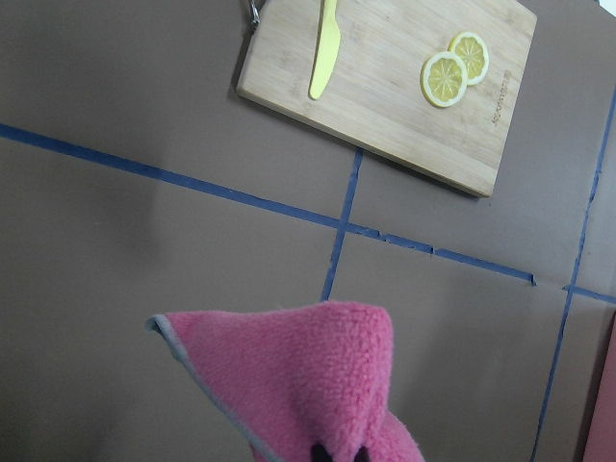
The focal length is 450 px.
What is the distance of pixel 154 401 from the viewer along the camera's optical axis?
1.343 ft

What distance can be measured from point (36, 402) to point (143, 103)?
26.6cm

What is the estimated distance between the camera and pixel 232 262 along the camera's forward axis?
43.1 cm

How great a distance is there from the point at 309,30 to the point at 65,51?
214mm

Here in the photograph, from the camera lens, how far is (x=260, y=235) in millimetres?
440

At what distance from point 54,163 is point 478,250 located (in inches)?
18.69

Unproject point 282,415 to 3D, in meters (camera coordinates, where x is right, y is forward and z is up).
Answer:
(-0.009, 0.163, -0.066)

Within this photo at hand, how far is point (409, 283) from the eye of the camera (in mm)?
524

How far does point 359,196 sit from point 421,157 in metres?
0.084

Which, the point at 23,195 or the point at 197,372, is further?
the point at 23,195

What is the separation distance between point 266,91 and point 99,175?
0.164m

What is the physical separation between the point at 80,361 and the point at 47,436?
6.7cm

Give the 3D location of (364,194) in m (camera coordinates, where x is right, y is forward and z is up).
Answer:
(0.061, 0.488, 0.042)

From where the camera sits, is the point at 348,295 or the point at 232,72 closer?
the point at 232,72

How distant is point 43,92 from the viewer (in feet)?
1.164

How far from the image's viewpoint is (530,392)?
2.062 ft

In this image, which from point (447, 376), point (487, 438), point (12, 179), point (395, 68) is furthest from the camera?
point (487, 438)

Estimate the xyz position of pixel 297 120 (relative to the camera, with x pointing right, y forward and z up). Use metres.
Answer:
(-0.011, 0.445, 0.112)

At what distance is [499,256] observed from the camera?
58.2 cm

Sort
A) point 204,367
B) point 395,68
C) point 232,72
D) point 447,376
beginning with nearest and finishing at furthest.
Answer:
point 204,367 < point 232,72 < point 395,68 < point 447,376

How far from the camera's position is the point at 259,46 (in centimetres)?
40.9

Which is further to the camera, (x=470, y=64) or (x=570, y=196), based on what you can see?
(x=570, y=196)

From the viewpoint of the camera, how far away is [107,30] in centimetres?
37.1
